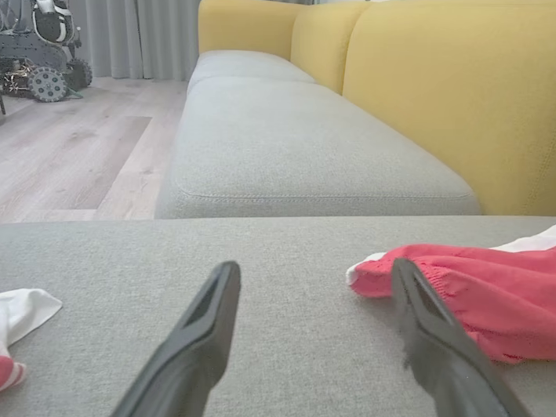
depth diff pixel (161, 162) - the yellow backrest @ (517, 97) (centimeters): 101.5
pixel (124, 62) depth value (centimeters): 344.9
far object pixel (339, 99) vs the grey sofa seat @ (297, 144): pixel (339, 99)
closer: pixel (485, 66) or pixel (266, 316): pixel (266, 316)
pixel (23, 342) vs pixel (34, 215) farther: pixel (34, 215)
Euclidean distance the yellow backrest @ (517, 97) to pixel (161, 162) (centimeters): 134.8
